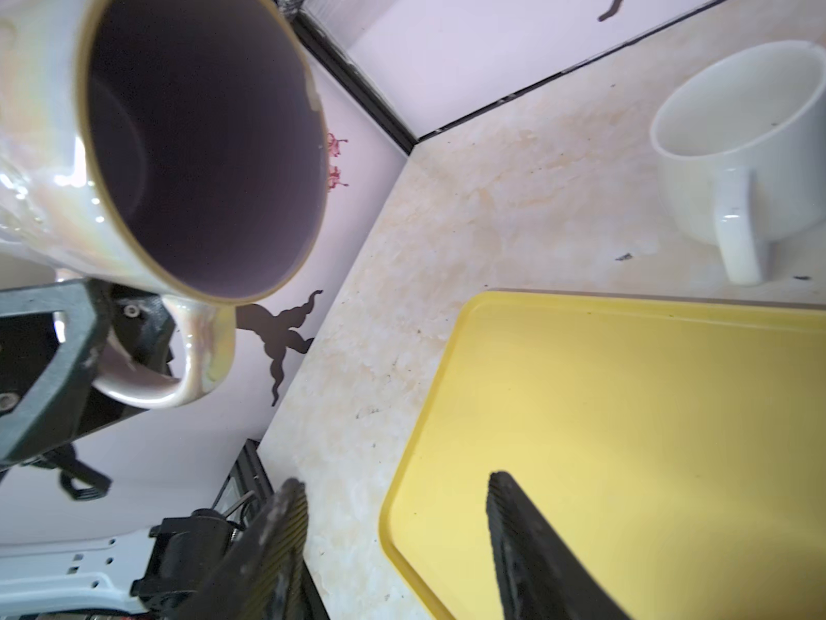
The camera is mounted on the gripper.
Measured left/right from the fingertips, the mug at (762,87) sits 0.238 meters right.
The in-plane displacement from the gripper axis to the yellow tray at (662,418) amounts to 0.181 meters right and 0.085 meters down.
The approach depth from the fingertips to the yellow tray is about 0.108 meters.
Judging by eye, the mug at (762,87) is 0.221 meters from the camera.
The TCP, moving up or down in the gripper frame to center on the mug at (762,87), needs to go 0.099 meters up.
